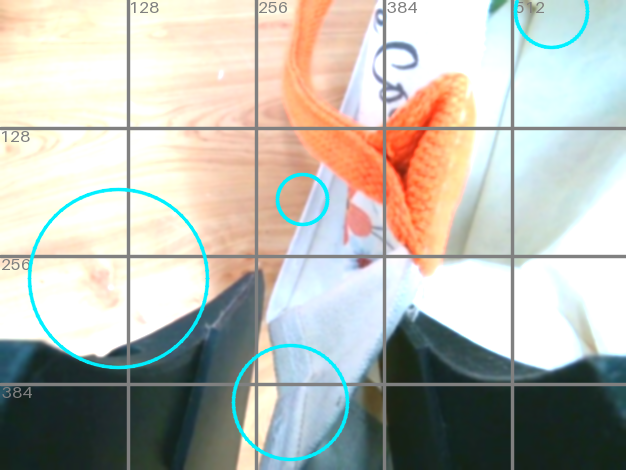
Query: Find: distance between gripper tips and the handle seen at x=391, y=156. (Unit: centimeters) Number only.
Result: 7.4
